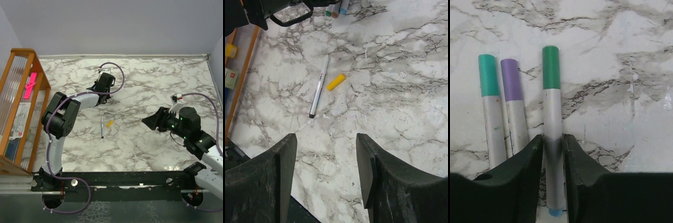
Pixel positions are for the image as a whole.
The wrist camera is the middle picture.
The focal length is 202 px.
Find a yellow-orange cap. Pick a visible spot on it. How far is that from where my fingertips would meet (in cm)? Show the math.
Where the fingertips would meet: pixel (326, 137), depth ≈ 14.9 cm
Yellow-orange cap: pixel (336, 82), depth ≈ 36.6 cm
Forward = object depth − fingertip depth = 36.6 − 14.9 = 21.7 cm
Right of the fingertips ≈ 0.7 cm
Down from the fingertips ≈ -7.3 cm
Straight-line distance = √(forward² + right² + down²) = √(21.7² + 0.7² + (-7.3)²) = 22.9 cm
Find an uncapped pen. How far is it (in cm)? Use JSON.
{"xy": [319, 88], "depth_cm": 39.0}
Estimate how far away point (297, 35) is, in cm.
47.8
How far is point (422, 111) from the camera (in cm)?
26.9
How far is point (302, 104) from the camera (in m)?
0.427
